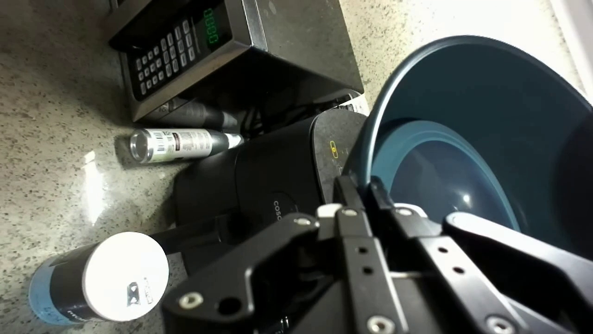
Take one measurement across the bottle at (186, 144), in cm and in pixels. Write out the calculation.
Real span ≈ 4.9 cm
Edge pixels: (186, 129), (186, 158)
Apparent span = 158 - 129 = 29 px
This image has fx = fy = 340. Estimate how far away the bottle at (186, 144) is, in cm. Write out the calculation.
Depth = focal length × real span / apparent span = 340 × 4.9 / 29 = 57.4 cm
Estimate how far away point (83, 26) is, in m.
0.53
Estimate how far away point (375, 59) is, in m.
0.67
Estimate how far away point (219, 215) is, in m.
0.48
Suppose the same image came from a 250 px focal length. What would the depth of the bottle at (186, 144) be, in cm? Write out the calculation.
Depth = focal length × real span / apparent span = 250 × 4.9 / 29 = 42.2 cm
